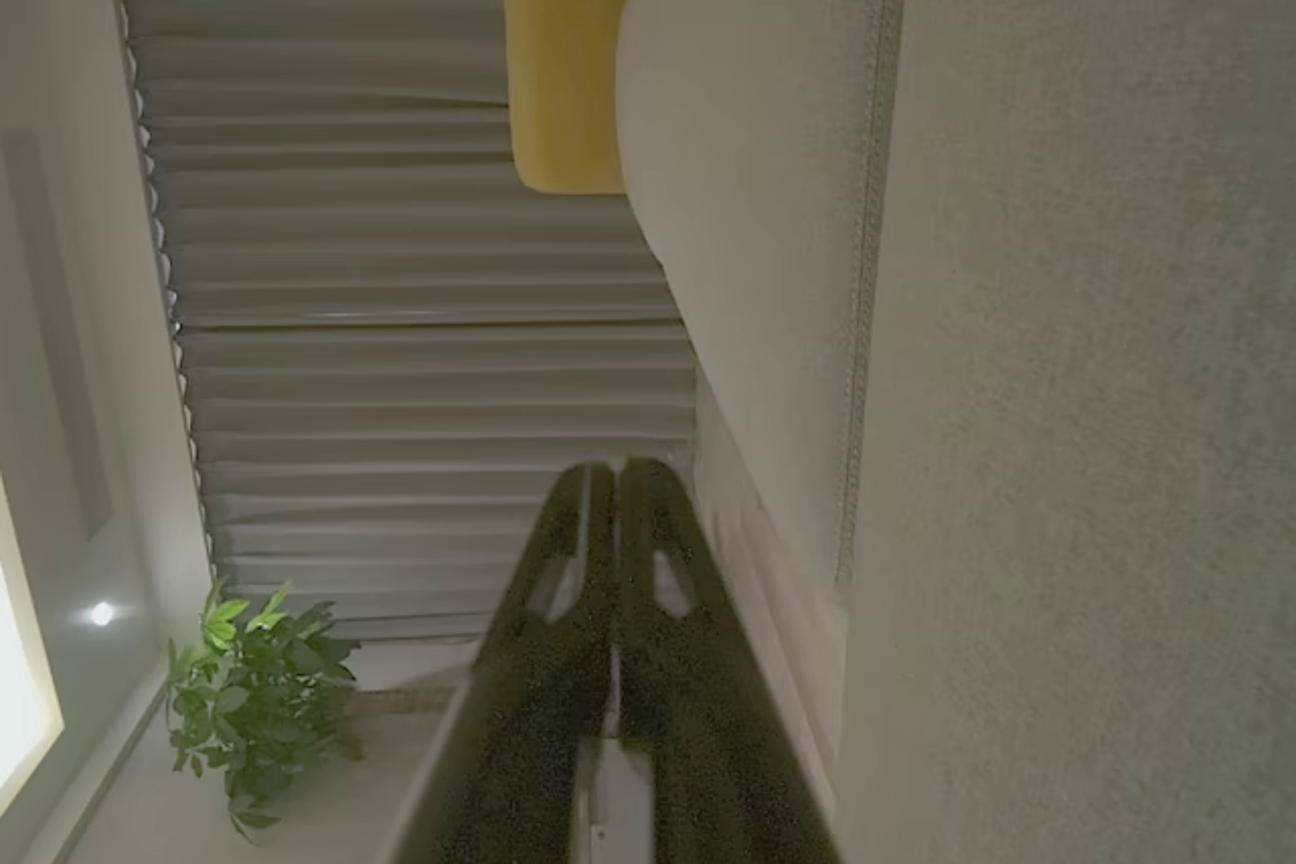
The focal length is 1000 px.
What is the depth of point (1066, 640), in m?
0.235
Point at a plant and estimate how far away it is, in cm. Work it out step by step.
Position in the image: (258, 693)
Endpoints: (177, 761), (337, 637)
Size in pixels = √((337 − 177)² + (761 − 637)²) = 202 px
Real size ≈ 74.1 cm
Distance from the camera = focal length × real size / size in pixels = 1000 × 74.1 / 202 = 366.8 cm
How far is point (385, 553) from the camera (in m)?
4.251
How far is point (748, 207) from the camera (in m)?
0.730
